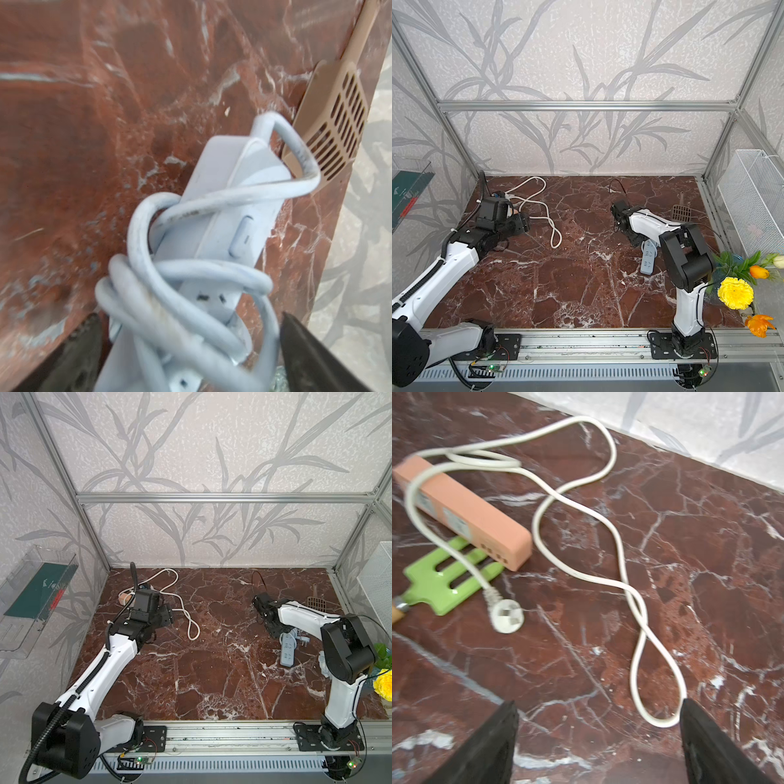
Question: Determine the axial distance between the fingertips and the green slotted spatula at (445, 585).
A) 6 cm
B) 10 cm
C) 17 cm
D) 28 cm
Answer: C) 17 cm

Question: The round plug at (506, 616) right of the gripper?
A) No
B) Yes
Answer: A) No

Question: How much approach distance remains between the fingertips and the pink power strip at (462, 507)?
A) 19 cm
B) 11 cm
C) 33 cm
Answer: A) 19 cm

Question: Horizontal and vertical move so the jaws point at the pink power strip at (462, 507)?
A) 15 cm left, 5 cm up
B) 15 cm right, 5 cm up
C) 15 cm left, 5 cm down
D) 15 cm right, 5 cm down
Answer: A) 15 cm left, 5 cm up

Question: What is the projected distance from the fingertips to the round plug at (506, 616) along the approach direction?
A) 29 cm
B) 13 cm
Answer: B) 13 cm

